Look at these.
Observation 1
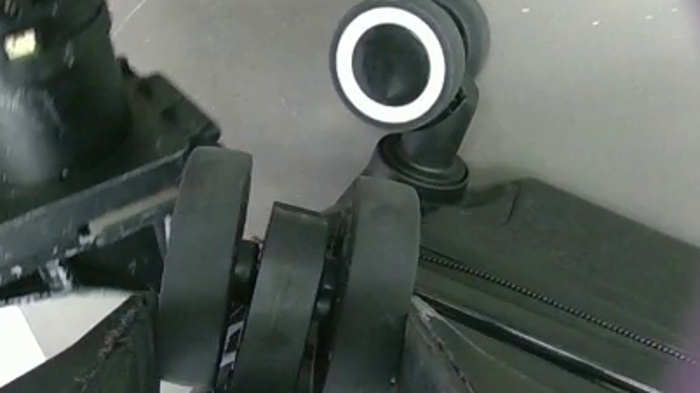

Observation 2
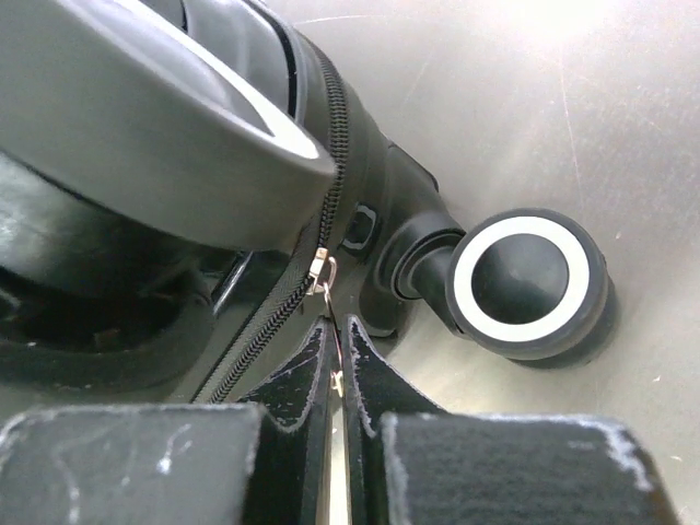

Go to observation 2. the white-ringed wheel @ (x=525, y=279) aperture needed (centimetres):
5.7
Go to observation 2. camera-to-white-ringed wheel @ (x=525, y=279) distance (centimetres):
16.2
